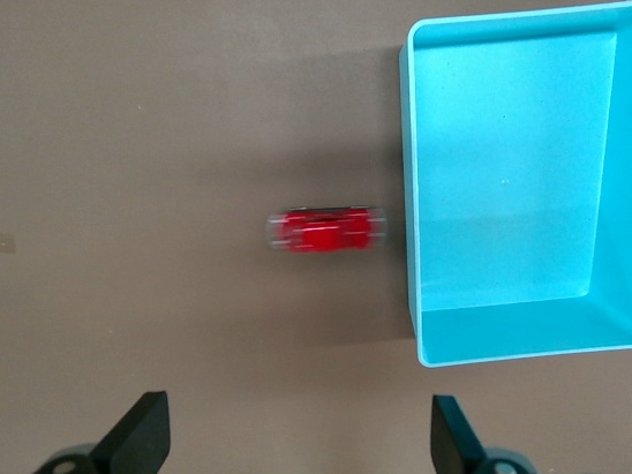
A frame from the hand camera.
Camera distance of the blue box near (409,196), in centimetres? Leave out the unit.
43.8
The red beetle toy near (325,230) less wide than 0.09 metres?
Yes
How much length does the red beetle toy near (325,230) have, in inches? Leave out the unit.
5.2
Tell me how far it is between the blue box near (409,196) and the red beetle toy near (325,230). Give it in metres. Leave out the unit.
0.094
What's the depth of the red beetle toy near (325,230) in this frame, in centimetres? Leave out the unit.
46.8
